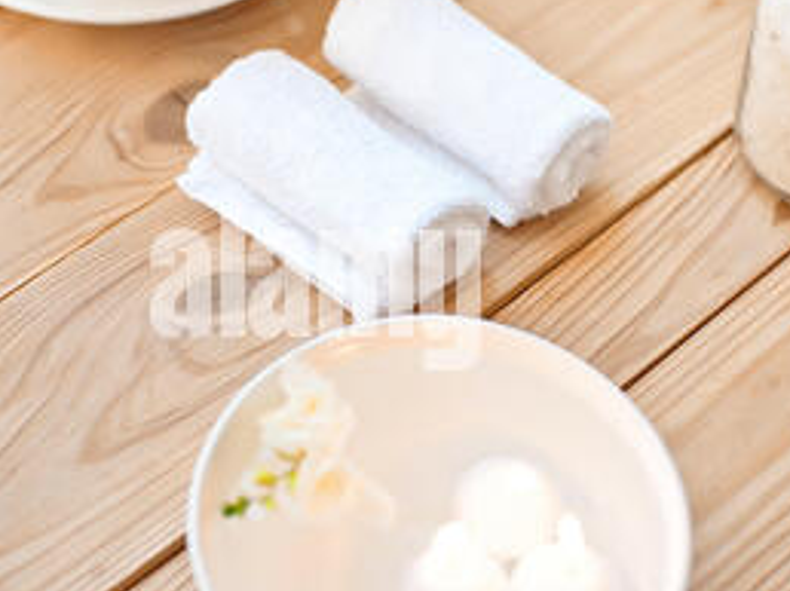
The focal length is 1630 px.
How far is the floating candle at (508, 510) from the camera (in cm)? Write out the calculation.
Edge pixels: (475, 466), (545, 543)
Real size ~ 4.9 cm
Apparent size = sqrt((545 - 475)**2 + (543 - 466)**2) = 104 px
Distance = focal length * real size / apparent size = 1630 * 4.9 / 104 = 76.8 cm
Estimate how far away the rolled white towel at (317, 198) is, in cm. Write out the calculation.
Edge pixels: (196, 93), (455, 280)
Real size ~ 17.4 cm
Apparent size = sqrt((455 - 196)**2 + (280 - 93)**2) = 319 px
Distance = focal length * real size / apparent size = 1630 * 17.4 / 319 = 88.9 cm
